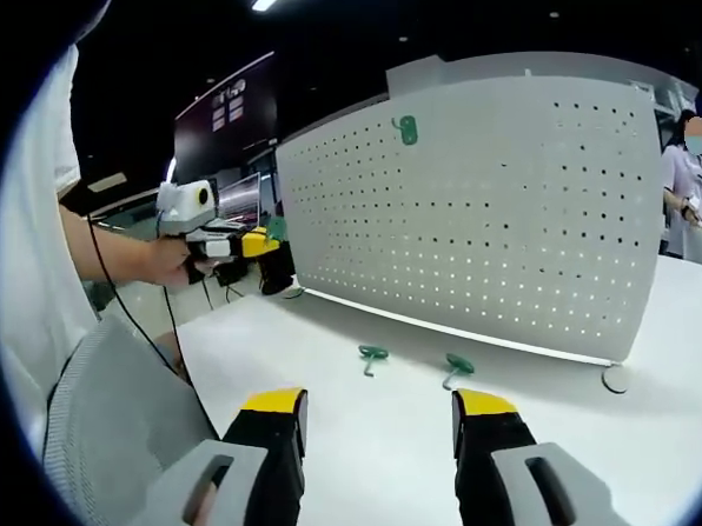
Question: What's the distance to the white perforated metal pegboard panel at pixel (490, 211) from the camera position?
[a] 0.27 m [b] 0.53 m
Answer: a

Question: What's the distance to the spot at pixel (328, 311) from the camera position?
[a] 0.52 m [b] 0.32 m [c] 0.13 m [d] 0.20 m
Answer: a

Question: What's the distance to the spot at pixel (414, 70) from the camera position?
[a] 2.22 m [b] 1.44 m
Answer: a

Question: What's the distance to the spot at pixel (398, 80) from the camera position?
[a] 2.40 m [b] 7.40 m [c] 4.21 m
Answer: a

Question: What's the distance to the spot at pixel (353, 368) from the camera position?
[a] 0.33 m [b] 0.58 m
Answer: a

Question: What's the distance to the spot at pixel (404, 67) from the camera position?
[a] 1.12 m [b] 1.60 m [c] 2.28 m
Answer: c

